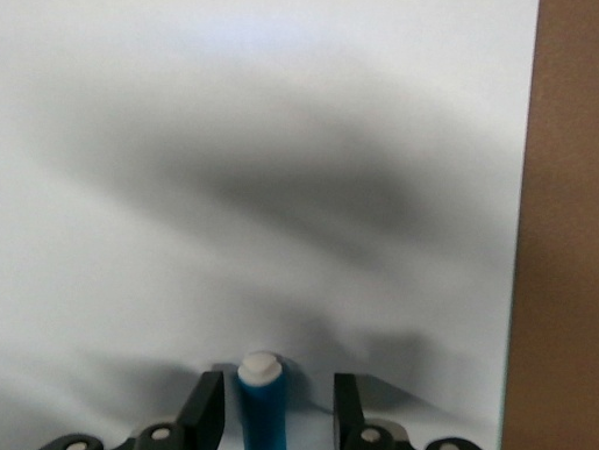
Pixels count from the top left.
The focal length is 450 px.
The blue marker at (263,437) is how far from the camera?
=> It's about 15 cm away.
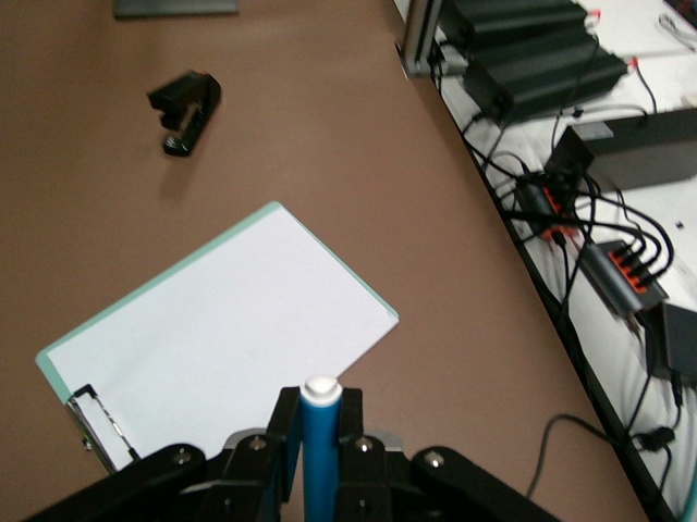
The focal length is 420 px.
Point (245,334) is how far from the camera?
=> It's about 45 cm away.
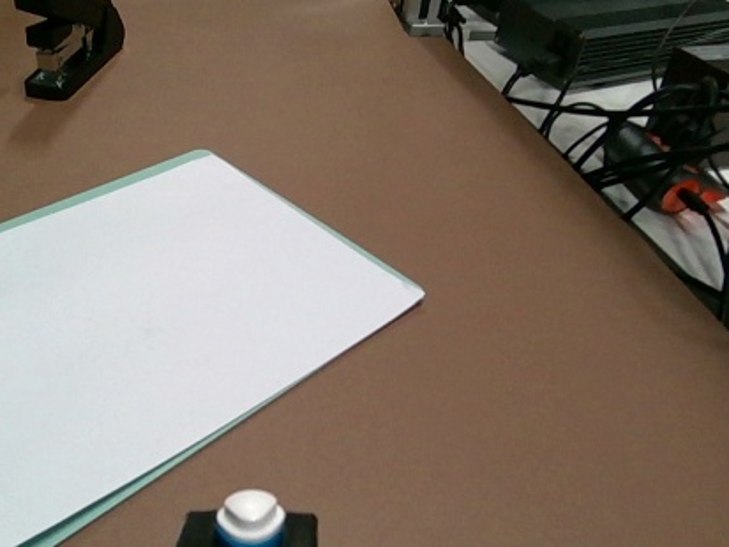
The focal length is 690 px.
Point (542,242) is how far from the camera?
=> It's about 48 cm away.
